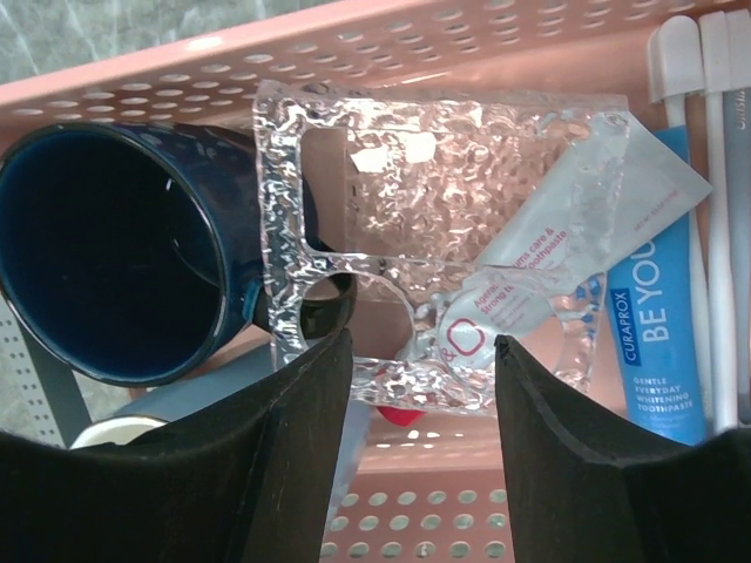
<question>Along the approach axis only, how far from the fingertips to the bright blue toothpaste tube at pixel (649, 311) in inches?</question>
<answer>1.4 inches</answer>
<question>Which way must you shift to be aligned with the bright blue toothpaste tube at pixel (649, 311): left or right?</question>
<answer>Right</answer>
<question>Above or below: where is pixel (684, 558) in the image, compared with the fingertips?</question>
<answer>Below</answer>
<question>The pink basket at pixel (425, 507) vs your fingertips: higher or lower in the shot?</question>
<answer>Lower</answer>
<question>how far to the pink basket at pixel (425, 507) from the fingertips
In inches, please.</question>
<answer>4.9 inches</answer>
